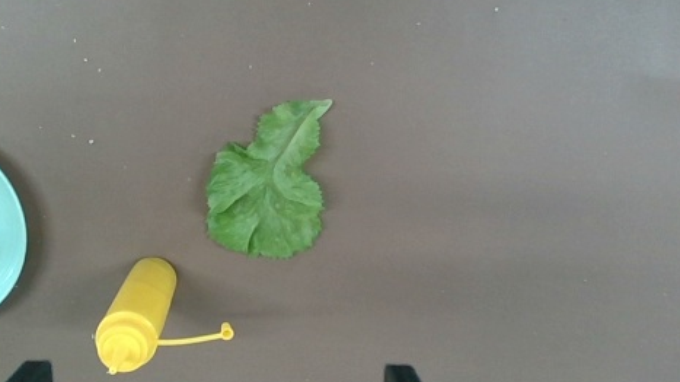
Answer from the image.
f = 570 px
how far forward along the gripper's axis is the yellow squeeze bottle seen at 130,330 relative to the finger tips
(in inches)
About 9.9 inches.

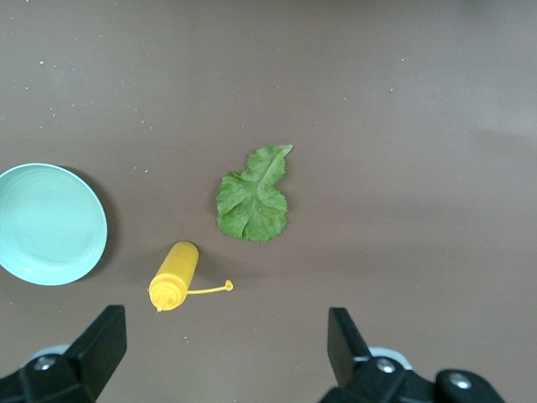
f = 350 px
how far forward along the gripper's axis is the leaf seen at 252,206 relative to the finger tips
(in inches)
About 15.2 inches.

